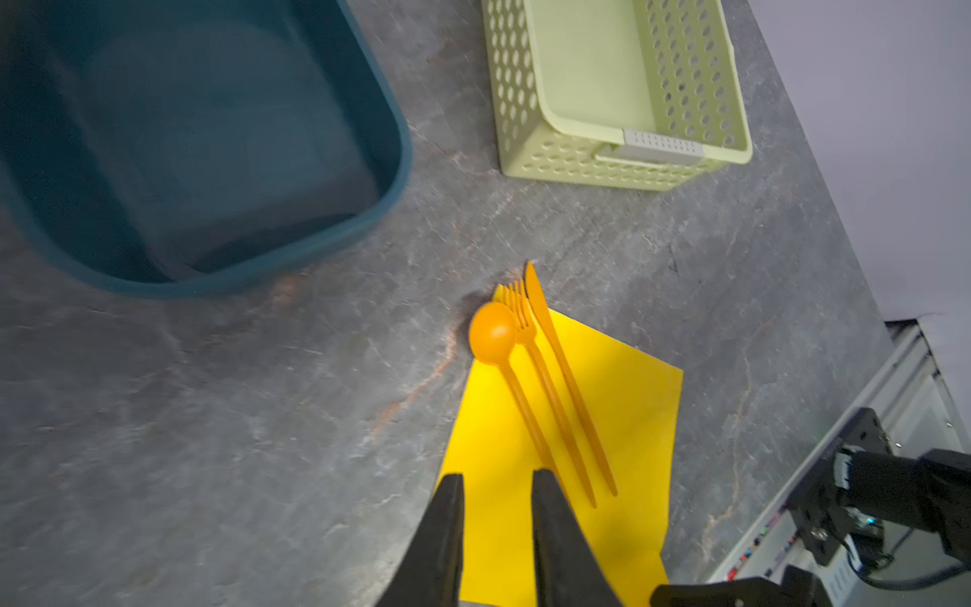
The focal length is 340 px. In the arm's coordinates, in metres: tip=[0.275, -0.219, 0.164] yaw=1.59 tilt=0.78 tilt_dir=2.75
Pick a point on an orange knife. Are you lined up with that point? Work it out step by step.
Orange knife: at (534, 292)
Where the gripper would land if lowered vertically: (405, 433)
Offset right in the picture ≈ 0.096 m
Offset up in the picture ≈ 0.098 m
Picture right, in the arm's axes = (cos(yaw), sin(yaw)) = (cos(1.59), sin(1.59)) = (-0.019, 1.000)
Picture up, in the arm's axes = (-sin(yaw), cos(yaw)) = (-1.000, -0.019)
Move = offset right * picture right + offset up * picture up = 0.096 * (-0.019, 1.000) + 0.098 * (-1.000, -0.019) = (-0.100, 0.094) m
Goal = tip + move = (0.275, -0.219) + (-0.100, 0.094) = (0.175, -0.125) m
Distance to move = sqrt((-0.100)^2 + 0.094^2) = 0.137 m
Lined up (within 0.02 m)? 0.137 >= 0.02, so no
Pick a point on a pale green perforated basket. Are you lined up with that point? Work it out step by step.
Pale green perforated basket: at (618, 106)
Where the gripper would land if lowered vertically: (405, 433)
Offset right in the picture ≈ 0.201 m
Offset up in the picture ≈ 0.292 m
Picture right, in the arm's axes = (cos(yaw), sin(yaw)) = (cos(1.59), sin(1.59)) = (-0.019, 1.000)
Picture up, in the arm's axes = (-sin(yaw), cos(yaw)) = (-1.000, -0.019)
Move = offset right * picture right + offset up * picture up = 0.201 * (-0.019, 1.000) + 0.292 * (-1.000, -0.019) = (-0.296, 0.195) m
Goal = tip + move = (0.275, -0.219) + (-0.296, 0.195) = (-0.021, -0.024) m
Distance to move = sqrt((-0.296)^2 + 0.195^2) = 0.354 m
Lined up (within 0.02 m)? 0.354 >= 0.02, so no
